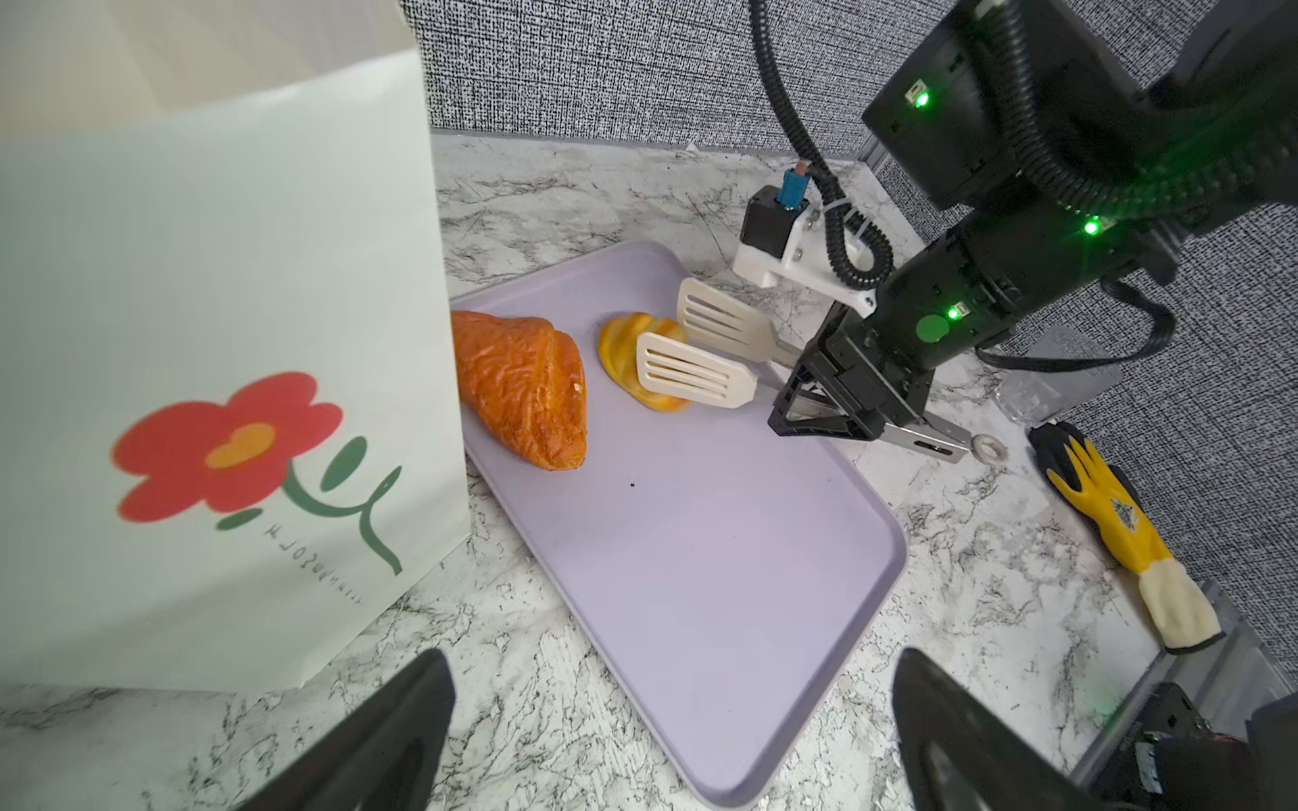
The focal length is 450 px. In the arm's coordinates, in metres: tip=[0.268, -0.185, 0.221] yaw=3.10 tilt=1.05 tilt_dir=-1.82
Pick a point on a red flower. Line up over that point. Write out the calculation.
Red flower: at (211, 451)
Where the gripper would land: (539, 701)
Offset right in the image ≈ -0.096 m
Offset up in the image ≈ 0.037 m
Image right, in the arm's axes = (cos(yaw), sin(yaw)) = (cos(3.10), sin(3.10)) = (-0.999, 0.042)
Image up, in the arm's axes = (-sin(yaw), cos(yaw)) = (-0.042, -0.999)
Move = offset right × image right + offset up × image up = -0.096 × (-0.999, 0.042) + 0.037 × (-0.042, -0.999) = (0.094, -0.041) m
New position = tip + move = (0.268, -0.185) + (0.094, -0.041) = (0.362, -0.226) m
Length of the move = √(0.094² + (-0.041)²) = 0.103 m
Lined up to begin with (within 0.02 m)? 0.103 ≥ 0.02, so no
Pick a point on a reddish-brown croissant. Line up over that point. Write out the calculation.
Reddish-brown croissant: at (522, 390)
Where the gripper would land: (539, 701)
Offset right in the image ≈ -0.039 m
Offset up in the image ≈ 0.167 m
Image right, in the arm's axes = (cos(yaw), sin(yaw)) = (cos(3.10), sin(3.10)) = (-0.999, 0.042)
Image up, in the arm's axes = (-sin(yaw), cos(yaw)) = (-0.042, -0.999)
Move = offset right × image right + offset up × image up = -0.039 × (-0.999, 0.042) + 0.167 × (-0.042, -0.999) = (0.032, -0.168) m
New position = tip + move = (0.268, -0.185) + (0.032, -0.168) = (0.300, -0.353) m
Length of the move = √(0.032² + (-0.168)²) = 0.171 m
Lined up to begin with (within 0.02 m)? 0.171 ≥ 0.02, so no
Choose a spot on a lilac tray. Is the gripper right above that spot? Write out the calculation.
Lilac tray: at (701, 562)
Where the gripper would land: (539, 701)
Offset right in the image ≈ 0.106 m
Offset up in the image ≈ 0.082 m
Image right, in the arm's axes = (cos(yaw), sin(yaw)) = (cos(3.10), sin(3.10)) = (-0.999, 0.042)
Image up, in the arm's axes = (-sin(yaw), cos(yaw)) = (-0.042, -0.999)
Move = offset right × image right + offset up × image up = 0.106 × (-0.999, 0.042) + 0.082 × (-0.042, -0.999) = (-0.109, -0.077) m
New position = tip + move = (0.268, -0.185) + (-0.109, -0.077) = (0.159, -0.262) m
Length of the move = √((-0.109)² + (-0.077)²) = 0.133 m
Lined up (within 0.02 m)? 0.133 ≥ 0.02, so no
